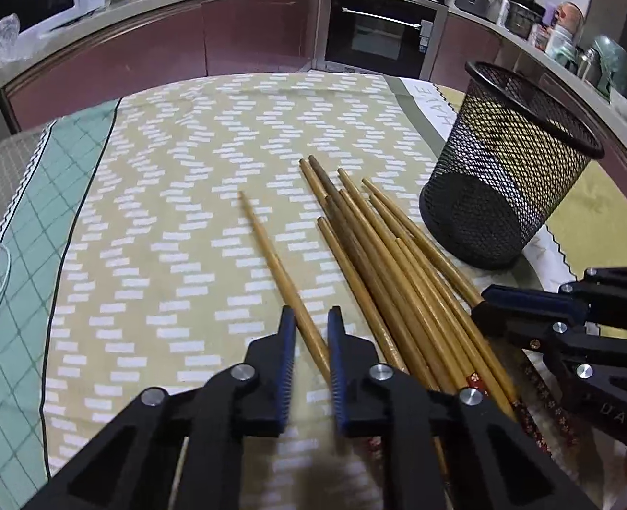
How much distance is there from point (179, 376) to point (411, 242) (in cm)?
13.7

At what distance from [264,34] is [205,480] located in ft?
5.309

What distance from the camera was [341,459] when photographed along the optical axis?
0.098m

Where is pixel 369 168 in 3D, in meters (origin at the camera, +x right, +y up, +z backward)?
(0.040, 0.061, -0.200)

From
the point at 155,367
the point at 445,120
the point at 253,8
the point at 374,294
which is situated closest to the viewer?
the point at 155,367

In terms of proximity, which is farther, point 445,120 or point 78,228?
point 445,120

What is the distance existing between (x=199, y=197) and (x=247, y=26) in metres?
1.298

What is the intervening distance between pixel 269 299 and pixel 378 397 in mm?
77

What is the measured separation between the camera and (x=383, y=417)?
68 mm

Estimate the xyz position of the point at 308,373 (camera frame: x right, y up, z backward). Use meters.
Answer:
(-0.002, -0.051, -0.120)

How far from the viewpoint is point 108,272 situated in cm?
13.3

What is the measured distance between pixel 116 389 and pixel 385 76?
1.164 feet

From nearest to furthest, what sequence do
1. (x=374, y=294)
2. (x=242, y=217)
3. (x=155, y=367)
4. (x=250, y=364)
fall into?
(x=250, y=364) → (x=155, y=367) → (x=374, y=294) → (x=242, y=217)

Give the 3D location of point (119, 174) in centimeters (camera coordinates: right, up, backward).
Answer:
(-14.0, 5.7, -17.4)

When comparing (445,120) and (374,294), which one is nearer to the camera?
(374,294)

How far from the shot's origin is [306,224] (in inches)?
6.53

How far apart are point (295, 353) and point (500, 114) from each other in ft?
0.461

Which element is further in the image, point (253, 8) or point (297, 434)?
point (253, 8)

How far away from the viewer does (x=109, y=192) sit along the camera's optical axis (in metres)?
0.165

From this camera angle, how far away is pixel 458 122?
0.135 m

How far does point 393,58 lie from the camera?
178.8cm

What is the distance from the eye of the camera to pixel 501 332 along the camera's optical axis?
12.3cm

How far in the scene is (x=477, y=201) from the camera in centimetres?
13.7
